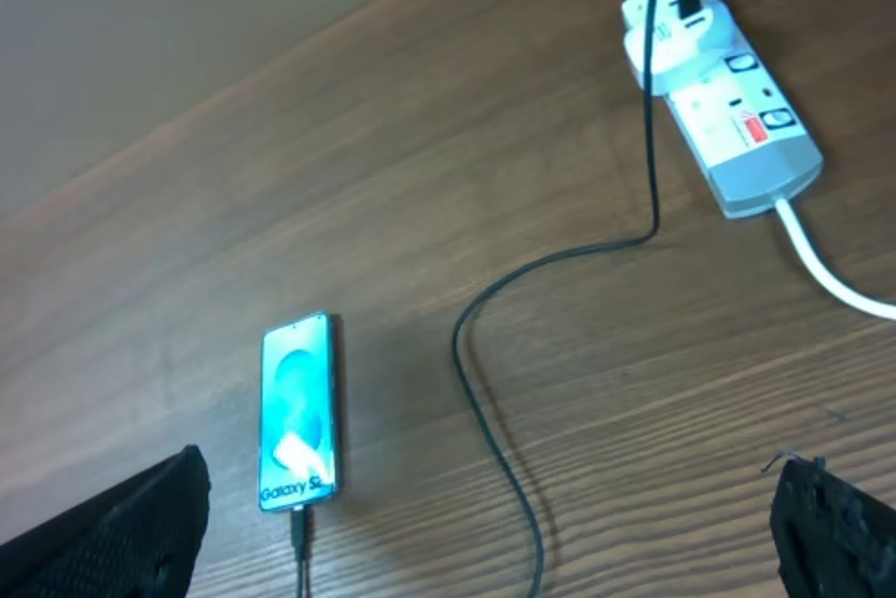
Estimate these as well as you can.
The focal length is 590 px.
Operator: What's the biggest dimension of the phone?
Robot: 0.143 meters
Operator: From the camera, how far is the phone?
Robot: 0.468 meters
